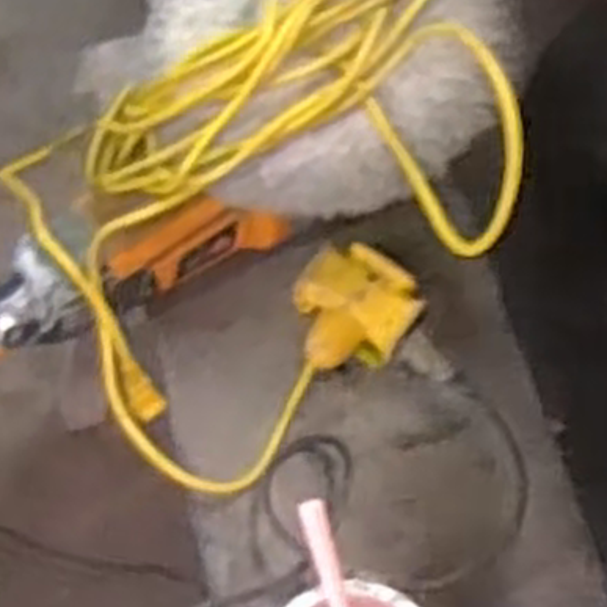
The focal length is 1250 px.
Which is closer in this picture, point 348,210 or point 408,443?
point 348,210

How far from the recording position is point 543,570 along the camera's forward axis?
2.623 ft

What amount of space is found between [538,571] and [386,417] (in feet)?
0.459

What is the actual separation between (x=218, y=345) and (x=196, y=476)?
0.314 ft

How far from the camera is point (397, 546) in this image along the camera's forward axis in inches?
31.37

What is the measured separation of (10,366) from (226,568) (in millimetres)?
766

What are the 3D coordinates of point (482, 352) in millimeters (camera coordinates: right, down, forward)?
(121, 33, 860)

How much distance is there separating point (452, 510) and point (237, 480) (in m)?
0.145

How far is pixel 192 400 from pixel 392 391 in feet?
0.446

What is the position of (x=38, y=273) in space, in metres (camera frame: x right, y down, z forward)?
(-0.173, -0.019, 0.809)

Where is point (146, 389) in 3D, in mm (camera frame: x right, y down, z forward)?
(-105, 58, 832)

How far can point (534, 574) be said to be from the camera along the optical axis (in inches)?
31.32

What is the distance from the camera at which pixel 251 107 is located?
2.404ft

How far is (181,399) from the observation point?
0.837 metres

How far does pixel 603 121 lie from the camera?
4.178ft

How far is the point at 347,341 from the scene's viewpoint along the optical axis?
2.753 feet

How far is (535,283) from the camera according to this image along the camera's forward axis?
1293 mm

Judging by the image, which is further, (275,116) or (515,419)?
(515,419)

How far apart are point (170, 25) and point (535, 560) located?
0.415 metres

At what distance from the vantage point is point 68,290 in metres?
0.812
